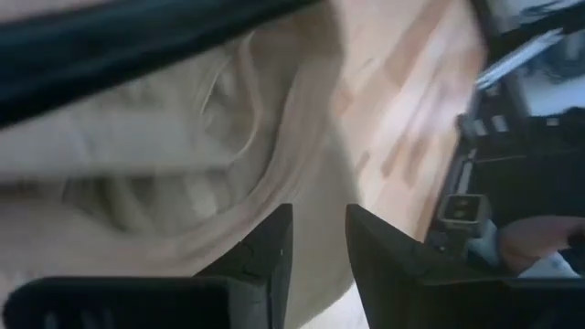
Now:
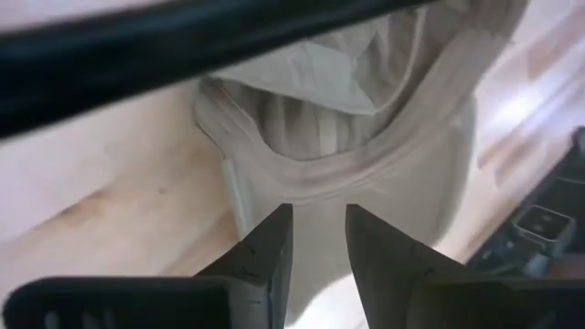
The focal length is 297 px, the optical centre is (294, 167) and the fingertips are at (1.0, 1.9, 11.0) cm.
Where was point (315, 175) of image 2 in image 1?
[198, 245]
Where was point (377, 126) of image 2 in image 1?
[258, 170]
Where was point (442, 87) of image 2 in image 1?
[303, 115]
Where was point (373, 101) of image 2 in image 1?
[232, 148]
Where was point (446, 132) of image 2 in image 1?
[321, 154]
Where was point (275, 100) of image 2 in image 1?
[115, 185]
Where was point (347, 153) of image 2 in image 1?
[233, 208]
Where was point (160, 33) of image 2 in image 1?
out of view
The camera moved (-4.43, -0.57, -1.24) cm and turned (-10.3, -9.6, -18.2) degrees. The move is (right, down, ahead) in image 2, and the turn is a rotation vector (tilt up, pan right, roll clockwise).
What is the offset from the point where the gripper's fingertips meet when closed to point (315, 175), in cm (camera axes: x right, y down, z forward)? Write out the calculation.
Same point in image 1: (198, 245)
Lens distortion: small
With the camera's turn undone = (198, 245) rotated by (10.3, 9.6, 18.2) degrees = (241, 165)
Disparity in x = 241 - 315 = -74 px
Pixels from centre = 241 - 294 = -53 px
Depth = (focal length * move right - pixels from centre * move ahead) / disparity = (297 * (-4.43) - (-53) * (-1.24)) / (-74) = (-1315.71 - 65.72) / (-74) = -1381.43 / (-74) = 18.7 cm
Right of the camera = (x - centre x) * depth / focal length = (315 - 294) * 18.7 / 297 = 1.3 cm
Down from the camera = (y - centre y) * depth / focal length = (175 - 167) * 18.7 / 297 = 0.5 cm
Offset = (right, down, depth) - fingertips = (1.3, 0.5, 18.7) - (1.0, 1.9, 11.0) = (0.3, -1.4, 7.7) cm
Would the fingertips close on that exact spot? no
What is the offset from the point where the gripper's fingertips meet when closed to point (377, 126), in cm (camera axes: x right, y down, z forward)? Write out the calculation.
Same point in image 1: (258, 170)
Lens distortion: small
With the camera's turn undone = (258, 170) rotated by (10.3, 9.6, 18.2) degrees = (316, 113)
Disparity in x = 316 - 377 = -61 px
Pixels from centre = 316 - 294 = 22 px
Depth = (focal length * move right - pixels from centre * move ahead) / disparity = (297 * (-4.43) - 22 * (-1.24)) / (-61) = (-1315.71 - (-27.28)) / (-61) = -1288.43 / (-61) = 21.1 cm
Right of the camera = (x - centre x) * depth / focal length = (377 - 294) * 21.1 / 297 = 5.9 cm
Down from the camera = (y - centre y) * depth / focal length = (126 - 167) * 21.1 / 297 = -2.9 cm
Offset = (right, down, depth) - fingertips = (5.9, -2.9, 21.1) - (1.0, 1.9, 11.0) = (4.9, -4.8, 10.1) cm
Would the fingertips close on that exact spot? no
